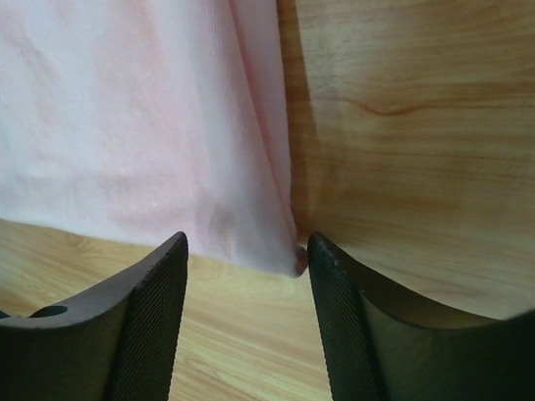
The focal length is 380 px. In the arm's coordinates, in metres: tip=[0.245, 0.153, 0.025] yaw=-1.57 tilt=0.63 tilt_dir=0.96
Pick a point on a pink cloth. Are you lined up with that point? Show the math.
Pink cloth: pixel (113, 98)
Spot straight below the gripper: (249, 246)
Gap right in the picture ≈ -0.068 m
Gap up in the picture ≈ 0.048 m
Picture right, in the arm's axes = (cos(yaw), sin(yaw)) = (cos(-1.57), sin(-1.57)) = (0.001, -1.000)
Picture up, in the arm's axes = (-sin(yaw), cos(yaw)) = (1.000, 0.001)
Move = gap right × picture right + gap up × picture up = -0.068 × (0.001, -1.000) + 0.048 × (1.000, 0.001) = (0.048, 0.068) m
New position = tip + move = (0.245, 0.153) + (0.048, 0.068) = (0.293, 0.221) m
Length of the move = √(0.048² + 0.068²) = 0.083 m
Lined up (within 0.02 m)? 0.083 ≥ 0.02, so no
